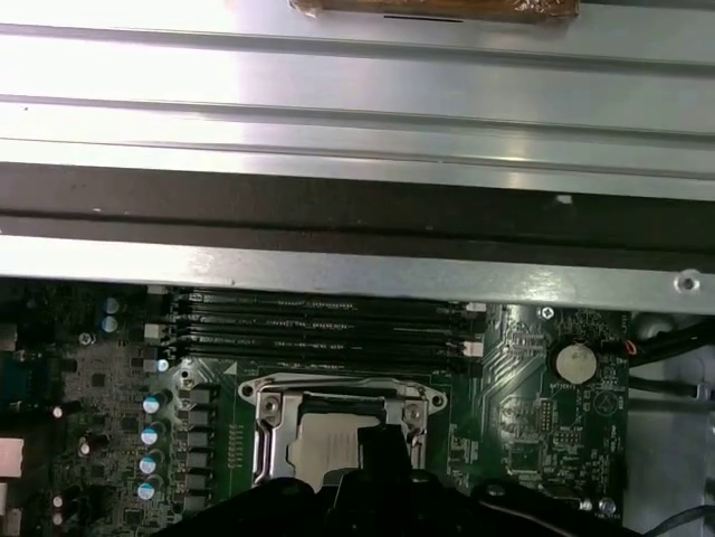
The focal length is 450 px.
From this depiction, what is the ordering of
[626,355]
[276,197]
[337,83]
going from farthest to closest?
[337,83]
[626,355]
[276,197]

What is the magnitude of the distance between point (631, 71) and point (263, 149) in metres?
0.213

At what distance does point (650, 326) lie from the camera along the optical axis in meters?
0.235

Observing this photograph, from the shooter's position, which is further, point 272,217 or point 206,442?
point 206,442

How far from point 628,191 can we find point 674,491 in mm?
163

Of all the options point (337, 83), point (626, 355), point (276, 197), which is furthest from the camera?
point (337, 83)

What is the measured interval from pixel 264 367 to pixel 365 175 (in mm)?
117

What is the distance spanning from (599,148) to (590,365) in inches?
4.81

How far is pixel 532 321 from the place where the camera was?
8.68 inches

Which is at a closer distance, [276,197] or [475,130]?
[276,197]

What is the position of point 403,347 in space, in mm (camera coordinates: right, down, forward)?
(24, 36, 217)

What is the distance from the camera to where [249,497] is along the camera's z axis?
0.100 m

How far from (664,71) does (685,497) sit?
23.3 centimetres

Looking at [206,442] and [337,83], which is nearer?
[206,442]

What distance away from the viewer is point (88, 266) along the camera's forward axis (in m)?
0.071

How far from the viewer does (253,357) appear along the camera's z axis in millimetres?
217

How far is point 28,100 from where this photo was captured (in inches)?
9.65

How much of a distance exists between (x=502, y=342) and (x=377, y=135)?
130 mm

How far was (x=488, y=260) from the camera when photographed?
0.232 ft

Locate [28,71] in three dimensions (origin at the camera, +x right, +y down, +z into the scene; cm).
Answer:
(-18.2, -11.3, 24.5)

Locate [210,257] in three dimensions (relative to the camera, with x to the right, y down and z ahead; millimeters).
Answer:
(-23, -2, 71)

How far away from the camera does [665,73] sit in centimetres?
24.8

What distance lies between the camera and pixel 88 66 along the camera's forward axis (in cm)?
24.5
